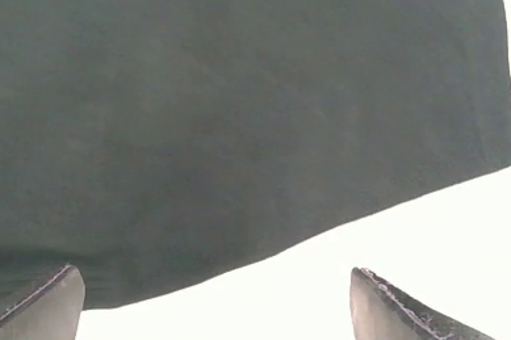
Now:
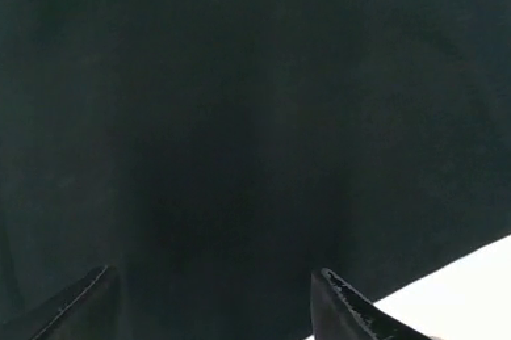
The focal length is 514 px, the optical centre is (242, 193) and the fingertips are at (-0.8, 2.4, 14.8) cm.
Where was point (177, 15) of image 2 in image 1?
out of view
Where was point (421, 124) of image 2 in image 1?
[435, 95]
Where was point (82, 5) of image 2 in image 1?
out of view
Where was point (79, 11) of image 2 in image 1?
out of view
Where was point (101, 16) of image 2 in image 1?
out of view
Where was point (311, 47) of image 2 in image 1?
[389, 26]
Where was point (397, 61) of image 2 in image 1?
[434, 51]
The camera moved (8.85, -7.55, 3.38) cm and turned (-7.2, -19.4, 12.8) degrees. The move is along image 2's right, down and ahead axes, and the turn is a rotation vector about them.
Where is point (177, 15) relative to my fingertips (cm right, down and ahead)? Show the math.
Same point in image 1: out of view, so can't triangulate
Depth by eye ≈ 13.8 cm
Right of the camera = (x - centre x) * depth / focal length = (177 - 242) * 13.8 / 514 = -1.7 cm
Down from the camera = (y - centre y) * depth / focal length = (15 - 193) * 13.8 / 514 = -4.8 cm
From the fingertips = (right, down, depth) - fingertips = (-1.7, -4.8, 13.8) - (-0.8, 2.4, 14.8) = (-0.9, -7.2, -1.0) cm
Is that point where the fingertips would close? no
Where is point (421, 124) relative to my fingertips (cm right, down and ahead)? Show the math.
Same point in image 1: (435, 95)
Lens distortion: small
With the camera's turn undone = (435, 95) rotated by (7.2, 19.4, -12.8) degrees = (641, -78)
Parallax in x = 641 - 421 = 220 px
Pixels from centre = 641 - 242 = 399 px
Depth = (focal length * move right - pixels from centre * move ahead) / parallax = (514 * 8.85 - 399 * 3.38) / 220 = (4548.9 - 1348.62) / 220 = 3200.28 / 220 = 14.5 cm
Right of the camera = (x - centre x) * depth / focal length = (421 - 242) * 14.5 / 514 = 5.0 cm
Down from the camera = (y - centre y) * depth / focal length = (124 - 193) * 14.5 / 514 = -1.9 cm
From the fingertips = (right, down, depth) - fingertips = (5.0, -1.9, 14.5) - (-0.8, 2.4, 14.8) = (5.8, -4.3, -0.3) cm
Is that point where the fingertips would close? no
